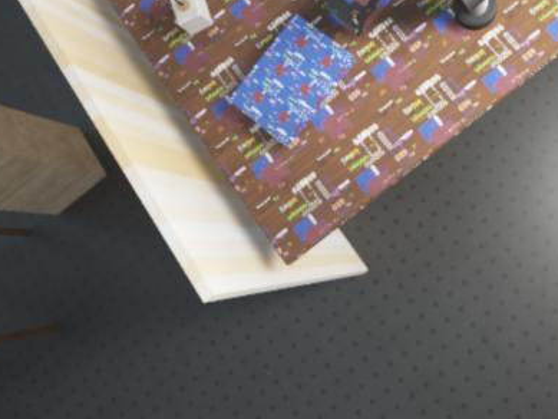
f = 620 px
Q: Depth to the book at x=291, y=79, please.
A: 1.21 meters
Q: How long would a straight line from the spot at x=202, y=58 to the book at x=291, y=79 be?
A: 0.22 meters
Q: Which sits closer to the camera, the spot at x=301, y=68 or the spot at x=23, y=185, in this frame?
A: The spot at x=301, y=68
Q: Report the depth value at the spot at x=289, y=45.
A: 1.21 meters
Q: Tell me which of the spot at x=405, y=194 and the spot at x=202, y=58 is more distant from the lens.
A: The spot at x=405, y=194
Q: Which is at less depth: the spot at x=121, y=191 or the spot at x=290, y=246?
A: The spot at x=290, y=246
